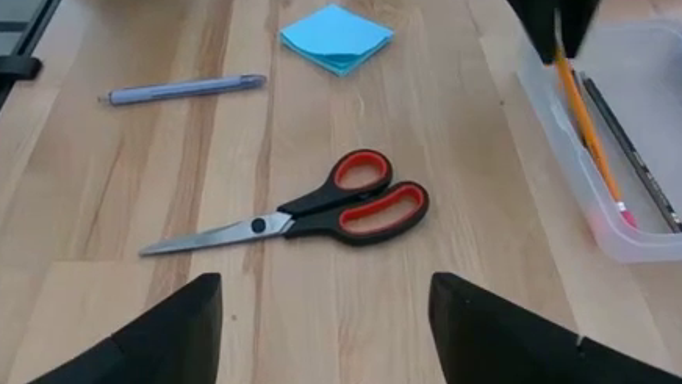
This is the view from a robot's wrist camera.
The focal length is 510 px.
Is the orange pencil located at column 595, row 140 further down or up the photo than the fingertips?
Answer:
up
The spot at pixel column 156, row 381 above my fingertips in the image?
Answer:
no
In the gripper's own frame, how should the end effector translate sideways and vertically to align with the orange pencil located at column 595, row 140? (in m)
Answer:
right: 0.219 m, then down: 0.028 m
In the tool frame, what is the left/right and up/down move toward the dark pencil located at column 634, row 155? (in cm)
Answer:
right: 25.0 cm, then down: 3.9 cm
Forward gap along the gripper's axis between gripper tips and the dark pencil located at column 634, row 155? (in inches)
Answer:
approximately 10.2 in
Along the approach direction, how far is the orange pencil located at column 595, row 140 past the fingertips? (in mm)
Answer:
approximately 261 mm
